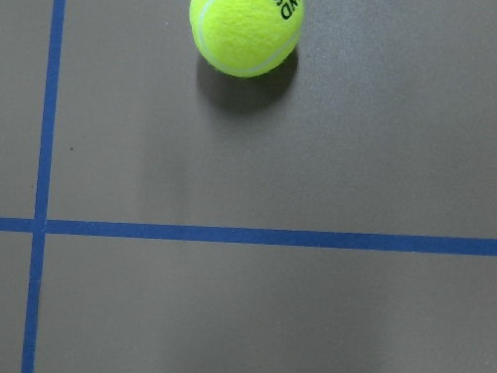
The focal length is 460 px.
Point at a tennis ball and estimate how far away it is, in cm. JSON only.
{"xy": [247, 14], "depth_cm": 25.0}
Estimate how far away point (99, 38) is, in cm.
33.4
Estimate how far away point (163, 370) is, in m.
0.308
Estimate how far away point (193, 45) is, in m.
0.319
